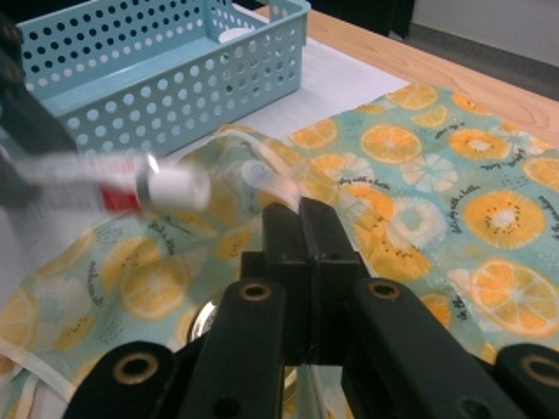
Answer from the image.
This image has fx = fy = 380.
How far from the surface at (95, 138) is the basket near (180, 86)? Roughly is fine. Reply in plain English. Measured in 3D, the distance from the basket near (180, 86) to the surface at (95, 138) is 8 cm.
How far from the surface at (495, 294) is the cloth near (495, 201)? Roughly is fine. Reply in plain English. Measured in 3D, the distance from the cloth near (495, 201) to the surface at (495, 294) is 7 cm.
How far from the surface at (123, 100) is the surface at (283, 238)? Roughly is fine. Reply in plain English. Measured in 3D, the distance from the surface at (283, 238) to the surface at (123, 100) is 25 cm.
How far from the surface at (554, 334) is the surface at (95, 18)? Roughly is fine. Reply in plain English. Measured in 3D, the distance from the surface at (95, 18) to the surface at (554, 334) is 50 cm.
Compare the surface at (554, 334) with the surface at (95, 138): which one is closer to the camera? Reply in plain English. In the depth comparison of the surface at (554, 334) and the surface at (95, 138), the closer one is the surface at (554, 334).
The surface at (495, 294) and the surface at (95, 18): which of them is farther from the lens? Reply in plain English. Looking at the surface at (495, 294) and the surface at (95, 18), the one further back is the surface at (95, 18).
